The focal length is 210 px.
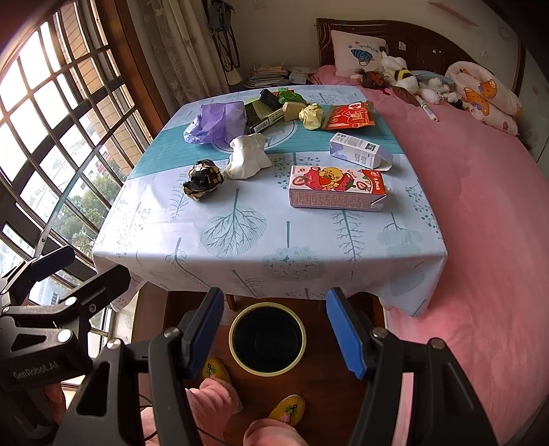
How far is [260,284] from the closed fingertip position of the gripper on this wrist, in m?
0.199

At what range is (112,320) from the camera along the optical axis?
558mm

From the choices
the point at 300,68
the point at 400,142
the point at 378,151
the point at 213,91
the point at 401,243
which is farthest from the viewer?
the point at 300,68

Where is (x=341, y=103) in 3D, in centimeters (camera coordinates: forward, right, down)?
(47.6, 18.5, -37.0)

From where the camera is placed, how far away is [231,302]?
847 mm

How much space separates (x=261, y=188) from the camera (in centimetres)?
33.1

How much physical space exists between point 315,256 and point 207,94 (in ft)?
3.660

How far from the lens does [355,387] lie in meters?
0.629

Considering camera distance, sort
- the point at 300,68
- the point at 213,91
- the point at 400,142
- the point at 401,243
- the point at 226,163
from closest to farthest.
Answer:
the point at 401,243
the point at 226,163
the point at 400,142
the point at 213,91
the point at 300,68

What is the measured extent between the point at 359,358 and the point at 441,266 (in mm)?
279

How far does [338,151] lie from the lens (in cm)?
33.7

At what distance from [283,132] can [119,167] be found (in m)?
0.741

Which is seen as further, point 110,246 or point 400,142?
point 400,142

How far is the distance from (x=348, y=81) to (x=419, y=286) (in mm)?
1142

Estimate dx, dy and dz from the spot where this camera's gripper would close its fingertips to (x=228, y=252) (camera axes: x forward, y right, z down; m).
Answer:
(0.146, -0.064, -0.015)

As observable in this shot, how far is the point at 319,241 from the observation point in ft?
0.878

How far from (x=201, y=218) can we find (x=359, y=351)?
29.9cm

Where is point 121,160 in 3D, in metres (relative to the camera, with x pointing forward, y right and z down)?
(0.673, -0.656, -0.322)

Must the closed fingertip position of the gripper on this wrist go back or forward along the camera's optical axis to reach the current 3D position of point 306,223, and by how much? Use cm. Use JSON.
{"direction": "forward", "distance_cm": 15.5}

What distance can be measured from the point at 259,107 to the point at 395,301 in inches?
19.67

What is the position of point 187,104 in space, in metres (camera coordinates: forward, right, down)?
(0.638, -0.336, -0.506)

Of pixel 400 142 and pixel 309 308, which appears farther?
pixel 309 308

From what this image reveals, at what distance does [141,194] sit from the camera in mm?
381

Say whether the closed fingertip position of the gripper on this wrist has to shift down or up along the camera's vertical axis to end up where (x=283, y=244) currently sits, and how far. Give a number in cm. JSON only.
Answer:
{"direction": "up", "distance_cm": 2.6}

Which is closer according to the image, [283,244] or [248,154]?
[283,244]

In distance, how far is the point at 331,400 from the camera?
2.024 ft

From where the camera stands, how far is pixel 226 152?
40.2 cm
